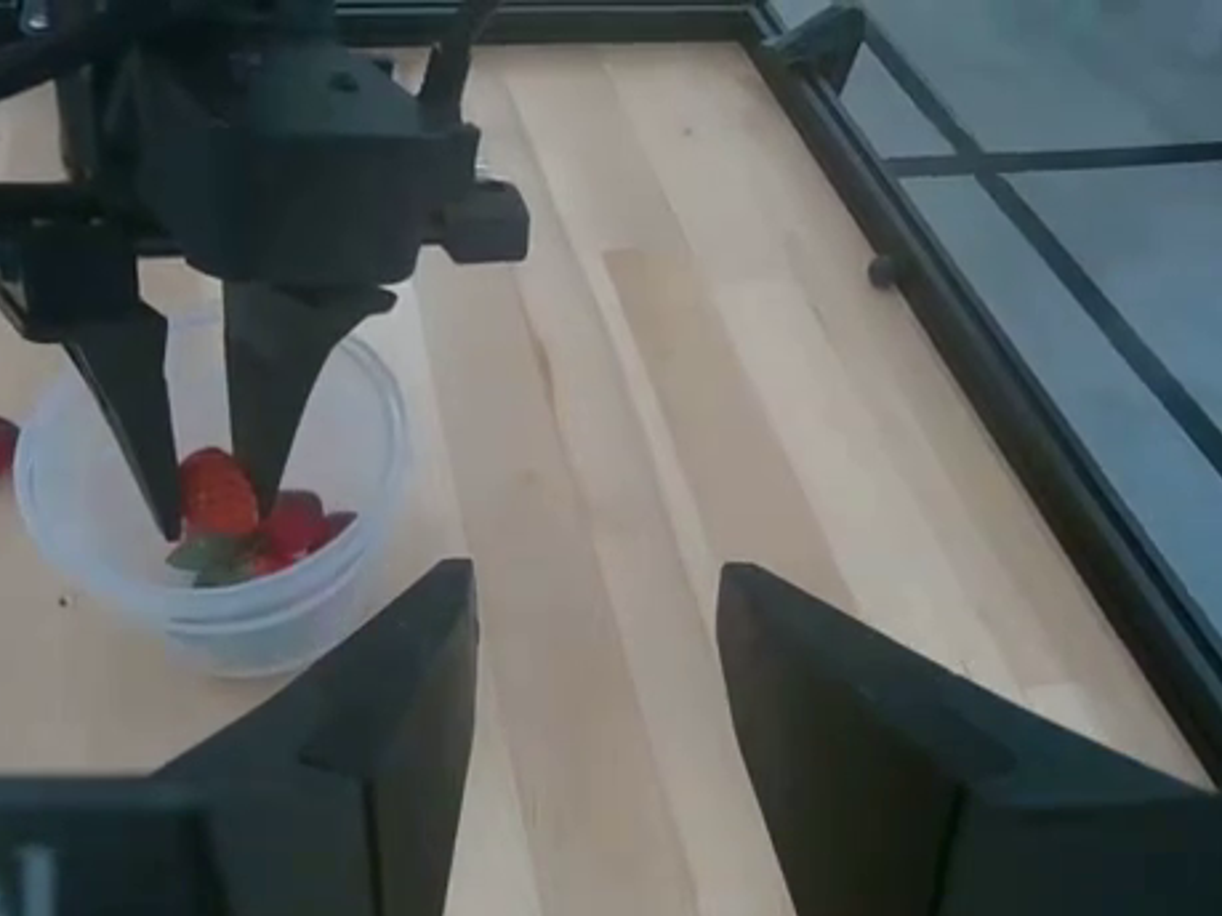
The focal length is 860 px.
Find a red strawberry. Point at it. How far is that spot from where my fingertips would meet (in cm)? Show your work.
Where the fingertips would meet: pixel (597, 624), depth ~ 10.9 cm
Red strawberry: pixel (219, 501), depth ~ 24.9 cm
Ahead = object depth - fingertip depth = 24.9 - 10.9 = 14.0 cm
Right of the fingertips ~ -9.6 cm
Down from the fingertips ~ -1.2 cm
Straight-line distance = sqrt(ahead**2 + right**2 + down**2) = sqrt(14.0**2 + (-9.6)**2 + (-1.2)**2) = 17.0 cm
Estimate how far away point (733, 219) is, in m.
0.460
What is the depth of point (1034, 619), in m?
0.337
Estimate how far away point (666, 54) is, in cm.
55.5
